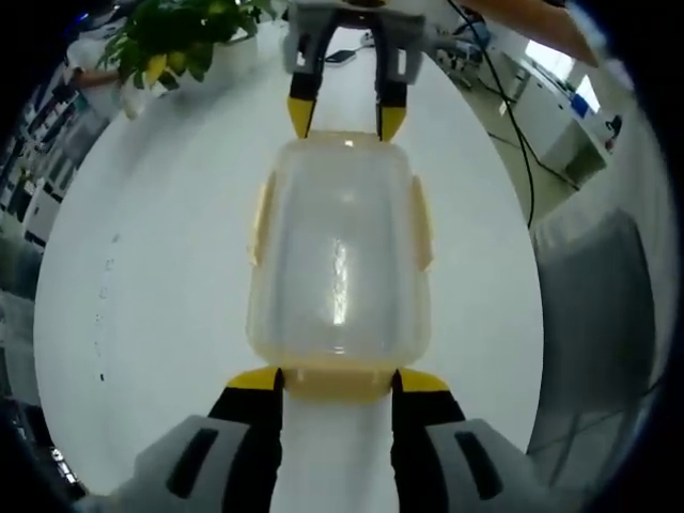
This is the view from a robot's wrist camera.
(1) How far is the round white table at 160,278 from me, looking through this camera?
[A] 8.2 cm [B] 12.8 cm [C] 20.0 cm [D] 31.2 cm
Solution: C
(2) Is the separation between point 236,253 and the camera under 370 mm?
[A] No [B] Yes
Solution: B
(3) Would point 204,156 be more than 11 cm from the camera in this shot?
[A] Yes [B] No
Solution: A
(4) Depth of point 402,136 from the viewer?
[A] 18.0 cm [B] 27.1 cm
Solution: B
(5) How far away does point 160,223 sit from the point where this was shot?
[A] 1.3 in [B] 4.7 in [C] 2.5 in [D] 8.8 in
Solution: D
